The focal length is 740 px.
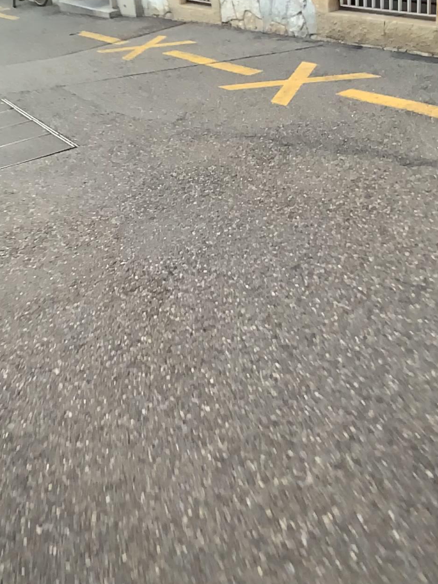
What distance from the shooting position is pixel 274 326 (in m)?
2.61

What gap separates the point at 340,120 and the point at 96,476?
3.21 meters

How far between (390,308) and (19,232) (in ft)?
6.83

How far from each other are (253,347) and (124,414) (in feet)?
1.66

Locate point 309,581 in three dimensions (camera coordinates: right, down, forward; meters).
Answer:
(0.20, 0.63, 1.63)

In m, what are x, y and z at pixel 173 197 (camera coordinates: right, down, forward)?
(-0.24, -0.50, 3.92)

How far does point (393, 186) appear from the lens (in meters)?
3.56

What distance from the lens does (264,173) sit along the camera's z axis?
13.3 ft

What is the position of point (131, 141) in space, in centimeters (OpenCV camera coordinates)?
(-59, -101, 495)

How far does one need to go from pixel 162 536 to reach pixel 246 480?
0.27 meters

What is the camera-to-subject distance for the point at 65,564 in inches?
70.0

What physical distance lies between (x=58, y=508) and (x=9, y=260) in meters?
1.82

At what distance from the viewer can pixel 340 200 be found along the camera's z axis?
3.52 metres

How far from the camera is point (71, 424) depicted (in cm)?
227

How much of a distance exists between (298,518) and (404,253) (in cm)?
144

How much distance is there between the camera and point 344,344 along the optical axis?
2.44 m

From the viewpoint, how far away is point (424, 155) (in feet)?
12.6

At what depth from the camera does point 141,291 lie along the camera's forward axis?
2994mm
